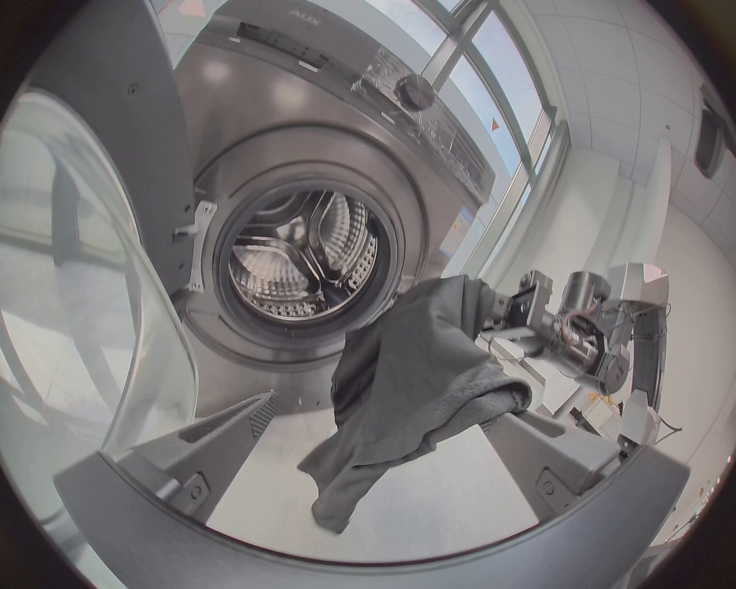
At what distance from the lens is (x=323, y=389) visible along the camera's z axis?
50.6 cm

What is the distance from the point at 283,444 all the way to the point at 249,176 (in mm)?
599

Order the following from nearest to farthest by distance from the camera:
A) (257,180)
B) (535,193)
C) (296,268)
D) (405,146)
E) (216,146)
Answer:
1. (216,146)
2. (257,180)
3. (405,146)
4. (296,268)
5. (535,193)

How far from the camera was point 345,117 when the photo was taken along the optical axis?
201 mm

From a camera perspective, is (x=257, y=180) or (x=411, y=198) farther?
(x=411, y=198)

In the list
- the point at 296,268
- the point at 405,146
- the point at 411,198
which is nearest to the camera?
the point at 405,146

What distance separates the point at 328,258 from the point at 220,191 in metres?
0.460

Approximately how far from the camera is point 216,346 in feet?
0.975

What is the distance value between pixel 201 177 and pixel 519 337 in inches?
15.93

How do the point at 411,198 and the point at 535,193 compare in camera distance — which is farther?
the point at 535,193

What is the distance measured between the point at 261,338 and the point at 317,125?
346 mm

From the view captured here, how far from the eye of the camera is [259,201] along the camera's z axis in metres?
0.219

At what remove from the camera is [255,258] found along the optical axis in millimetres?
526

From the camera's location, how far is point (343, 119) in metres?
0.202

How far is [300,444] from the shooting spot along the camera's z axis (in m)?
0.454

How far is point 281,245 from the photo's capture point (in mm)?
535

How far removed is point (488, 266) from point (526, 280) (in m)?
2.171

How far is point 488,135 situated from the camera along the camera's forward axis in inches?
46.87

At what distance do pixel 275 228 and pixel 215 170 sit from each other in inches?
13.07

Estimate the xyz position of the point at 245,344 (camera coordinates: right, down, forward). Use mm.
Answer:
(-229, 94, 333)

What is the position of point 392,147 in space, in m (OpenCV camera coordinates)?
(0.036, -0.214, 0.249)

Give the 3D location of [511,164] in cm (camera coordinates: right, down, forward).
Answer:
(143.9, -130.0, 149.4)
